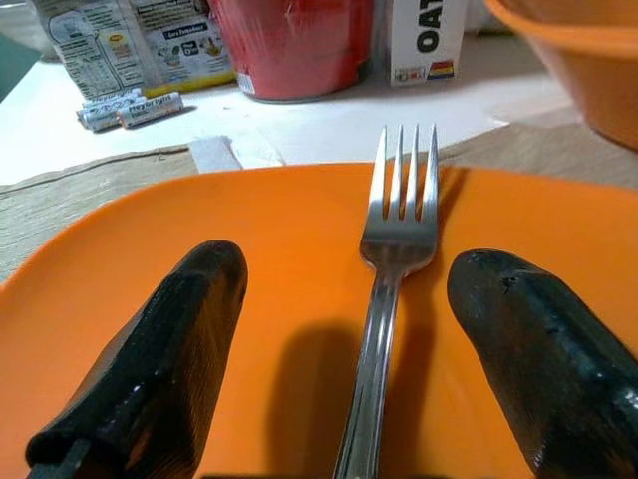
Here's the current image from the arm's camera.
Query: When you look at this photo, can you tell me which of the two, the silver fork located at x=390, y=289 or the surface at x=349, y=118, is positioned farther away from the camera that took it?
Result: the surface at x=349, y=118
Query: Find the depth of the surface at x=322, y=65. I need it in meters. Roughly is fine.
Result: 0.27 m
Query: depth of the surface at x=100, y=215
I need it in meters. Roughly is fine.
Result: 0.16 m
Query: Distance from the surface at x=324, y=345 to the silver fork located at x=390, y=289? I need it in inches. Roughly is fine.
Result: 1 in
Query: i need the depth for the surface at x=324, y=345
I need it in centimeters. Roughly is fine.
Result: 11 cm
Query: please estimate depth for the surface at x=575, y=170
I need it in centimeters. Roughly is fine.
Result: 17 cm
